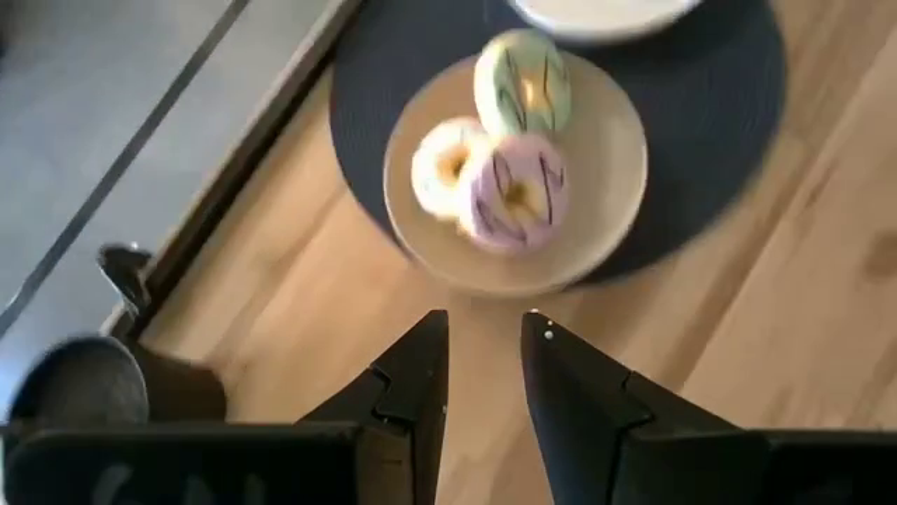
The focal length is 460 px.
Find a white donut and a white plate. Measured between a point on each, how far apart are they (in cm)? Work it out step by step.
White donut: at (456, 138), depth ~ 35.6 cm
White plate: at (586, 25), depth ~ 38.3 cm
Offset across the image ~ 15.1 cm
Depth offset = 38.3 - 35.6 = 2.7 cm
Straight-line distance = sqrt(offset across the image**2 + depth offset**2) = sqrt(15.1**2 + 2.7**2) = 15.3 cm
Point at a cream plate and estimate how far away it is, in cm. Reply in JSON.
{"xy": [599, 142], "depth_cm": 35.3}
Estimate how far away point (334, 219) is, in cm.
40.5
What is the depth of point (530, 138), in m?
0.312
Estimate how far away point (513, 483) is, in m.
0.321
